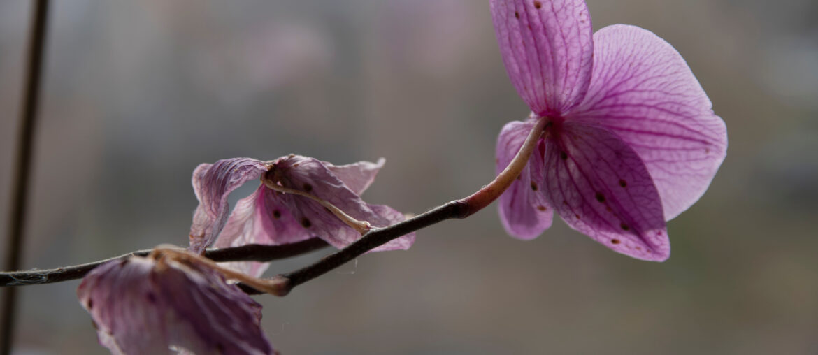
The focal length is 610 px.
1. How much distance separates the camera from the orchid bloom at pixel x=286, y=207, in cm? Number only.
16.2
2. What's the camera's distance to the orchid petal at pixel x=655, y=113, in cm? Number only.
15.3
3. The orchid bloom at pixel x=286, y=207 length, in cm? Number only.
5.2
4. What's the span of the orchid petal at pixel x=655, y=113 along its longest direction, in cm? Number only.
4.8
